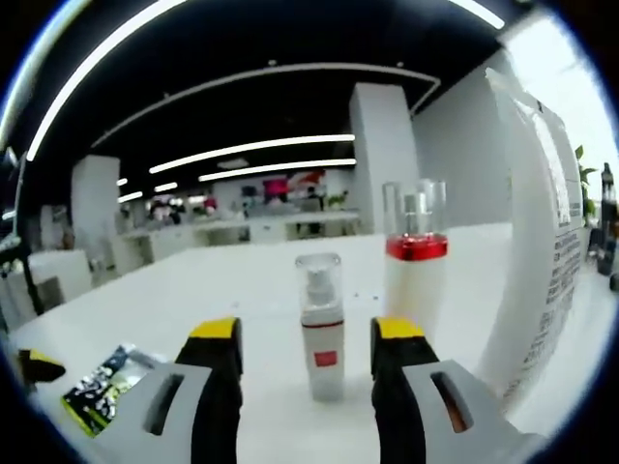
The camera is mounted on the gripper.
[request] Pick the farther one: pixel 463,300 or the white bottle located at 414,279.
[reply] Pixel 463,300.
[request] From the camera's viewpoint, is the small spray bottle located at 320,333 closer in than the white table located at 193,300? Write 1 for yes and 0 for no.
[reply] 1
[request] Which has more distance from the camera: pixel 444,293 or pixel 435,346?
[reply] Pixel 444,293.
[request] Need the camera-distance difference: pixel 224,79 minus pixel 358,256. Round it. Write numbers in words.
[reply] One hundred thirty-four centimetres.
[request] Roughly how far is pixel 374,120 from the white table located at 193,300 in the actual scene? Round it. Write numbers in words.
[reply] Two hundred sixty-eight centimetres.
